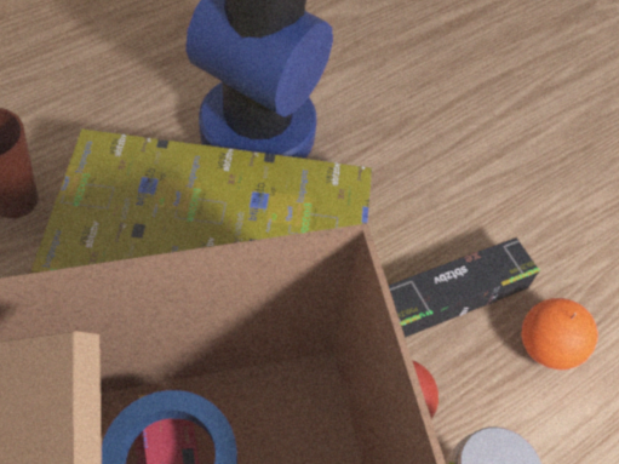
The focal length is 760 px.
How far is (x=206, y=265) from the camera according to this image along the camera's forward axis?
1.833 feet

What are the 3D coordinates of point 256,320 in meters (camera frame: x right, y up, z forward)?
(-0.046, -0.077, 0.651)

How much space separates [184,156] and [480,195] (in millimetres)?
339

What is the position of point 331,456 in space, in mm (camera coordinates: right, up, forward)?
(20, -206, 688)

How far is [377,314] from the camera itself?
1.842 ft

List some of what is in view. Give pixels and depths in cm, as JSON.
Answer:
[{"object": "box", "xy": [462, 286], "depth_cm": 75.8}, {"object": "cup", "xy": [4, 171], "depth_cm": 73.4}]

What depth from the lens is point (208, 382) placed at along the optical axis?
71.9 cm

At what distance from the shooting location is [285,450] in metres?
0.688

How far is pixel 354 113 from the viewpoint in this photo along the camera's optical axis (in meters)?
0.930

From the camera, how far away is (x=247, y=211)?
766 millimetres

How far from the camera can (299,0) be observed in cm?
71.8

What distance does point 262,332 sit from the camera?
26.53 inches
